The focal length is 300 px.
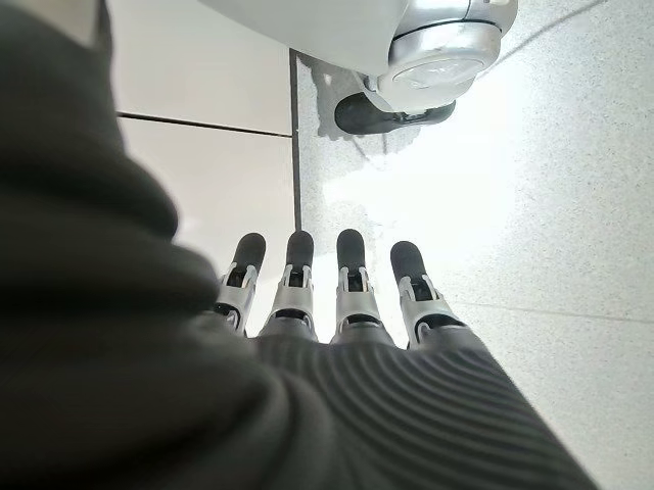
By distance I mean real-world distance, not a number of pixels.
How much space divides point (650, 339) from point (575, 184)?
281mm

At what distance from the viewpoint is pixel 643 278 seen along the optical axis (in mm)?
448

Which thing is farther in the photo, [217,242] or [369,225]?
[369,225]

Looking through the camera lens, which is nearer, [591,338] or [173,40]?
[173,40]

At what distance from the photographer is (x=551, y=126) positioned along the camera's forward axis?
439 millimetres

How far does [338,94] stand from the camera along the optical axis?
1.677ft

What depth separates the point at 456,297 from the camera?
0.56m

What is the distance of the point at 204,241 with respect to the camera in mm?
281

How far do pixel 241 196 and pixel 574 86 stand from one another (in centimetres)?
48.1

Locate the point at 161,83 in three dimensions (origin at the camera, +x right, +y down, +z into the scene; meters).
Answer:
(-0.104, -0.122, 0.228)

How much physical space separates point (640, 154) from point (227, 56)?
0.56m

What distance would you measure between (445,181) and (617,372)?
0.42 metres

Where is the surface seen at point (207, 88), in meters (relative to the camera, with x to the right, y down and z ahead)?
(-0.085, -0.145, 0.279)

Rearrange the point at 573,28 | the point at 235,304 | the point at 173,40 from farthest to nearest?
the point at 573,28
the point at 173,40
the point at 235,304

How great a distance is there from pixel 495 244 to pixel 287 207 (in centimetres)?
35.1

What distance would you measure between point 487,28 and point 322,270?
450mm

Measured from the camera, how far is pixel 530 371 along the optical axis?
53.9 cm

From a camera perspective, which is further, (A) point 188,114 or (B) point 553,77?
(B) point 553,77

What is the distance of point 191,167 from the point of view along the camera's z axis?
26.0 cm

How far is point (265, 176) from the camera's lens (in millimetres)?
394

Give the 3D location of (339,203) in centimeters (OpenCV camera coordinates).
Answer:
(7.2, -8.0, 56.4)

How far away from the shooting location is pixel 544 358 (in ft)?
1.73

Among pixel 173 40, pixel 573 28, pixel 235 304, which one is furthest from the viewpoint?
pixel 573 28
